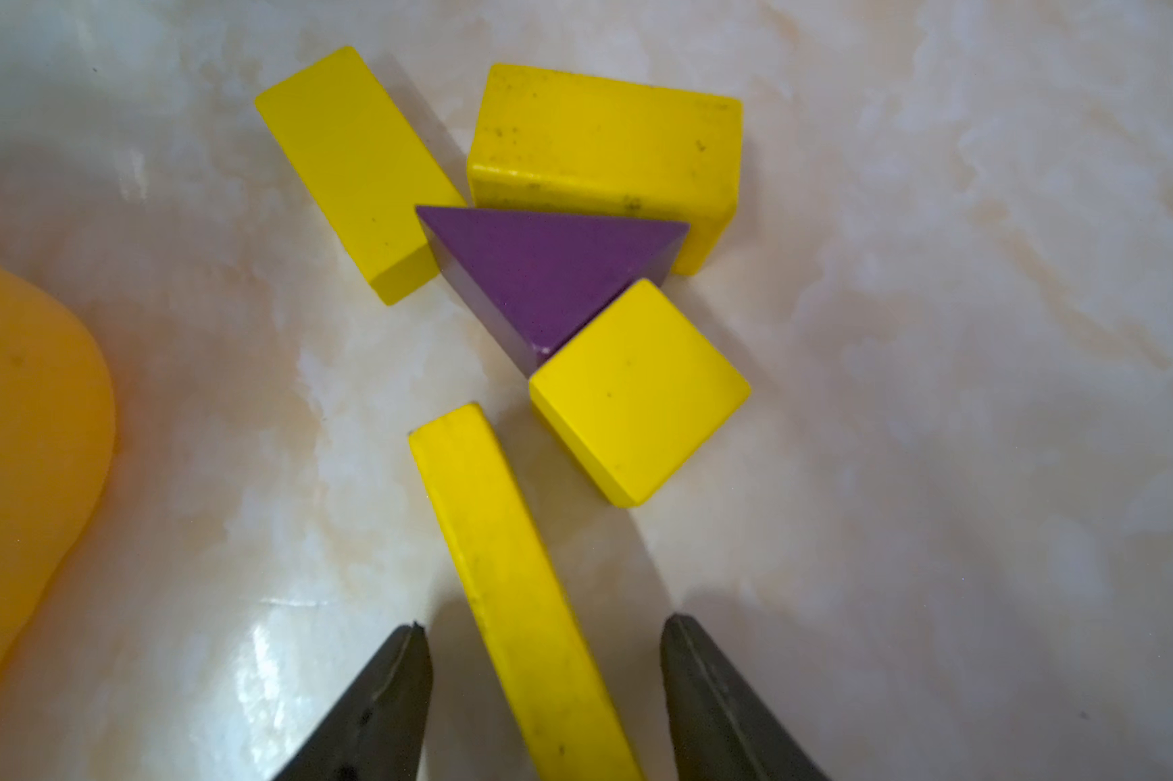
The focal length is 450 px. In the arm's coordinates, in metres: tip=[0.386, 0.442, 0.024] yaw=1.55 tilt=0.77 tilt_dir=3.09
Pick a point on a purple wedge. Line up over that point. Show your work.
Purple wedge: pixel (544, 274)
Spot straight below the gripper: (547, 648)
Gap right in the image: about -0.001 m
Gap up in the image: about 0.067 m
Image right, in the arm's axes = (cos(yaw), sin(yaw)) = (cos(1.55), sin(1.55)) = (0.021, 1.000)
Image up, in the arm's axes = (-sin(yaw), cos(yaw)) = (-1.000, 0.021)
Move = gap right * image right + gap up * image up = -0.001 * (0.021, 1.000) + 0.067 * (-1.000, 0.021) = (-0.067, 0.000) m
Target = tip + move = (0.386, 0.442) + (-0.067, 0.000) = (0.319, 0.442) m
Length of the move = sqrt((-0.067)^2 + 0.000^2) = 0.067 m
Lined up before the move (within 0.02 m)? 0.067 >= 0.02, so no
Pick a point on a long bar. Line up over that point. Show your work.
Long bar: pixel (509, 560)
Spot straight below the gripper: (547, 648)
Gap right in the image: about -0.007 m
Gap up in the image: about 0.017 m
Image right, in the arm's axes = (cos(yaw), sin(yaw)) = (cos(1.55), sin(1.55)) = (0.021, 1.000)
Image up, in the arm's axes = (-sin(yaw), cos(yaw)) = (-1.000, 0.021)
Move = gap right * image right + gap up * image up = -0.007 * (0.021, 1.000) + 0.017 * (-1.000, 0.021) = (-0.017, -0.007) m
Target = tip + move = (0.386, 0.442) + (-0.017, -0.007) = (0.369, 0.435) m
Length of the move = sqrt((-0.017)^2 + (-0.007)^2) = 0.018 m
Lined up before the move (within 0.02 m)? 0.018 < 0.02, so yes
